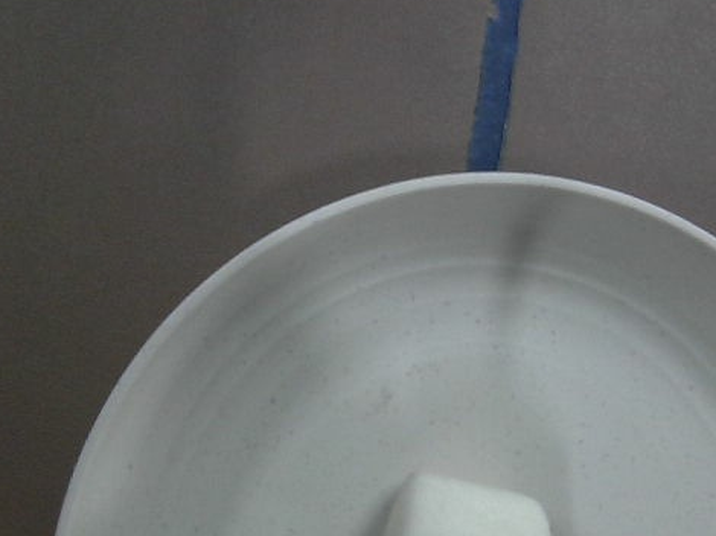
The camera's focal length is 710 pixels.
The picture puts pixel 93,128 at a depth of 19.6 cm.
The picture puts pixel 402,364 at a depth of 18.3 cm.
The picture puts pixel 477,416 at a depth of 18.2 cm.
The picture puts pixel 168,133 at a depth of 19.6 cm.
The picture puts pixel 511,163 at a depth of 19.5 cm.
